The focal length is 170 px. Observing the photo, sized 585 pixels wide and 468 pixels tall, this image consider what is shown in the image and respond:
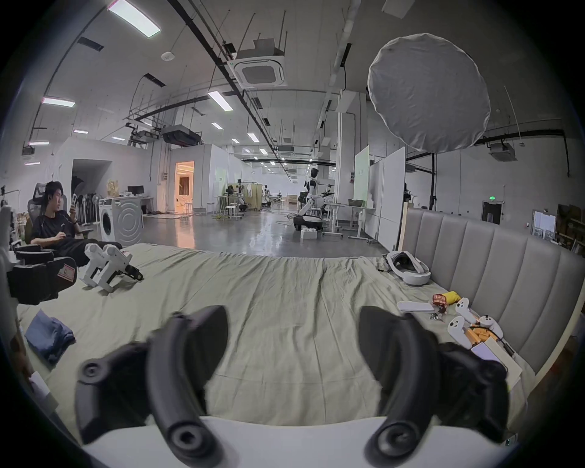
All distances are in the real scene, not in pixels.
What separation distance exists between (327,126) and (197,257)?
23.297 feet

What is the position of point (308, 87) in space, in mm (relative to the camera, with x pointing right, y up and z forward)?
(548, 4925, 4446)

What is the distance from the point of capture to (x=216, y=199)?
660.4 cm

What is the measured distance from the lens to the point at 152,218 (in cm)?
502.1

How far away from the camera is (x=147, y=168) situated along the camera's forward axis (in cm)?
510.3

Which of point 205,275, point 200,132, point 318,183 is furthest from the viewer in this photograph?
point 200,132

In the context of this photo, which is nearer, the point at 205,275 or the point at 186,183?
the point at 205,275

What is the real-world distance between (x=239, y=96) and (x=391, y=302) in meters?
5.29

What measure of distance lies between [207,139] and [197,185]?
7.037 feet

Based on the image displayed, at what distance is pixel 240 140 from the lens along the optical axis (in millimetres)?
6878

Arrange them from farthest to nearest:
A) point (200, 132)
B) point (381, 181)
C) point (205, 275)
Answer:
point (200, 132), point (381, 181), point (205, 275)

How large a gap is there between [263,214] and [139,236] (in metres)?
4.71

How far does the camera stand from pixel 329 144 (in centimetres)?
654.0

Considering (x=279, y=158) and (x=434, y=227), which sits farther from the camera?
(x=279, y=158)

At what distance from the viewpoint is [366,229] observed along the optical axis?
4053 millimetres

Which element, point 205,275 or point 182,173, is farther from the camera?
point 182,173

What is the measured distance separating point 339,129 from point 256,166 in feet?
12.12

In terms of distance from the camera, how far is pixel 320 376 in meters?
0.28

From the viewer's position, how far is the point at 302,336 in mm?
407

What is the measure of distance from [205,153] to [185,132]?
126.4cm

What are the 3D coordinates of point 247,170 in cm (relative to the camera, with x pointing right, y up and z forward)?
(-190.1, 273.0, 693.7)

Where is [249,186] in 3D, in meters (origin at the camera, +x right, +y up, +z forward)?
(-1.720, 1.928, 6.739)

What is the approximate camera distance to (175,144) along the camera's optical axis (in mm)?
5774
